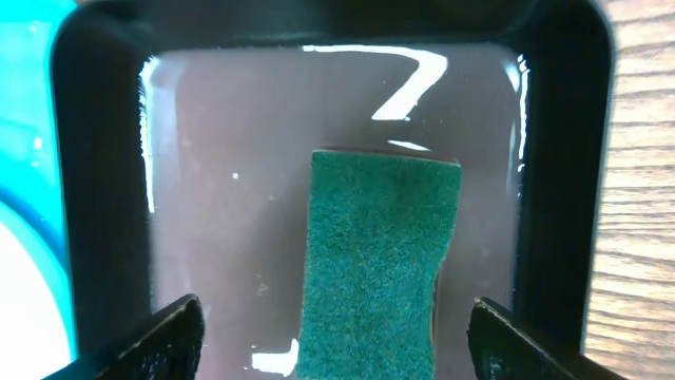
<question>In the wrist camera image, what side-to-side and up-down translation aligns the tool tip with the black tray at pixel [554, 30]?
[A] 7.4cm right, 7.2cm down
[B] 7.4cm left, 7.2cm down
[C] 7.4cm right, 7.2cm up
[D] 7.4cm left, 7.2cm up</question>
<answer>[C] 7.4cm right, 7.2cm up</answer>
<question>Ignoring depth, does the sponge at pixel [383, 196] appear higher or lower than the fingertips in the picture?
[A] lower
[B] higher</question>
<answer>[B] higher</answer>
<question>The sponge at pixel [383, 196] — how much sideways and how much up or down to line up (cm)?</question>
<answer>1.8cm right, 1.7cm up</answer>
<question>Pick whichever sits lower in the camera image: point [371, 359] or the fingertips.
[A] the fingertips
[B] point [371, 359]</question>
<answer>[B] point [371, 359]</answer>
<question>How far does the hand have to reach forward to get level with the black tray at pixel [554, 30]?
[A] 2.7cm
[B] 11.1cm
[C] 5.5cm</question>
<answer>[C] 5.5cm</answer>
